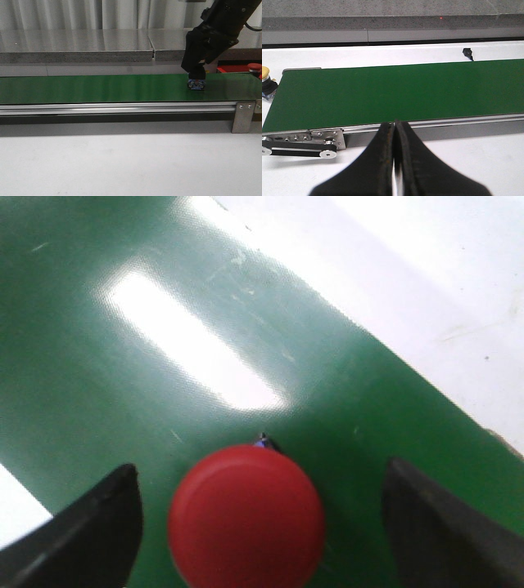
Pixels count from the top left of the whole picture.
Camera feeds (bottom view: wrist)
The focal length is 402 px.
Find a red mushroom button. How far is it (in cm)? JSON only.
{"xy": [246, 513], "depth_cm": 10.9}
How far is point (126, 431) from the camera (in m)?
0.172
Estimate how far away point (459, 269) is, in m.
0.255
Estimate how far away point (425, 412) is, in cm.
17.1
